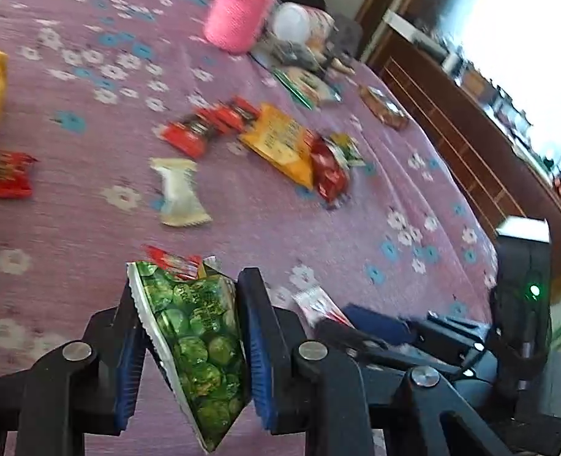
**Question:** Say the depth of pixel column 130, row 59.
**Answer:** 35.0 centimeters

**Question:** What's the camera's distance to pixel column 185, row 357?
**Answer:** 8.9 centimeters

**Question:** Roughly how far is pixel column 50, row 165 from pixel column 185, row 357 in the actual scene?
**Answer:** 20.5 centimeters

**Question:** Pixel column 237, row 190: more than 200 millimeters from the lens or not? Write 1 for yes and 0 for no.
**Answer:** 1

